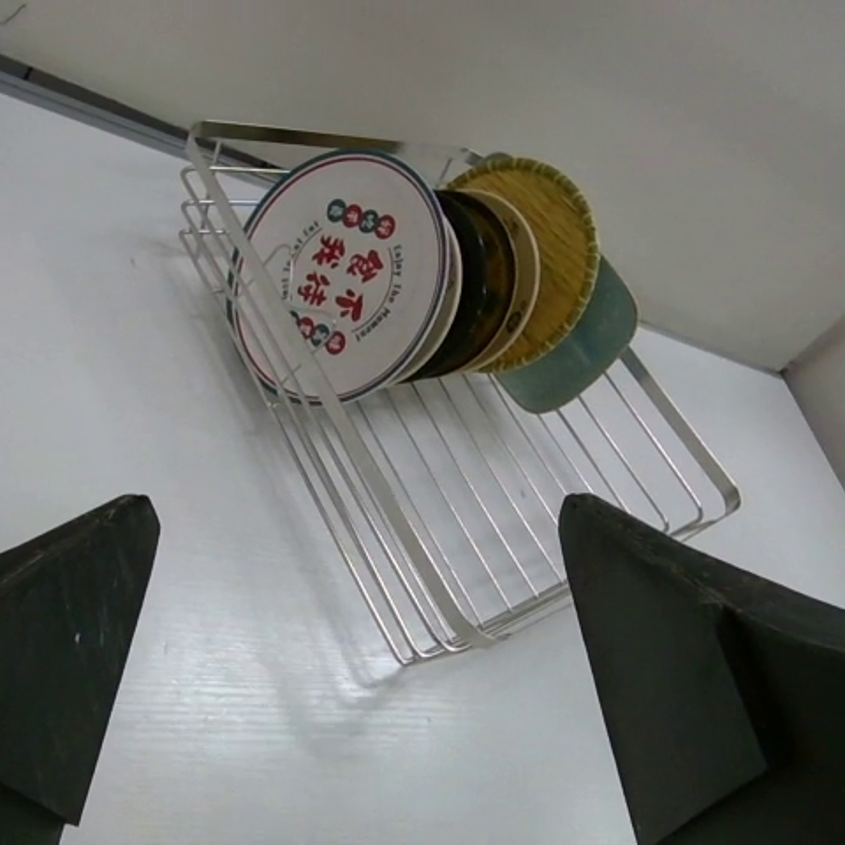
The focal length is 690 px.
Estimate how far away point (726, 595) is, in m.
0.09
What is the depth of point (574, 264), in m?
0.53
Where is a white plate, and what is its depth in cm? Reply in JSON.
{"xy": [347, 233], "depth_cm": 47.6}
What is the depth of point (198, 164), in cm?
45.3
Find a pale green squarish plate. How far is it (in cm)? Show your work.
Location: (543, 386)
Edge pixels: (520, 406), (628, 287)
Span in the image = sqrt((628 - 520)**2 + (406 - 287)**2) = 161 px
Physical span ~ 12.7 cm
Distance from the camera = focal length * physical span / span in the image = 690 * 12.7 / 161 = 54.4 cm
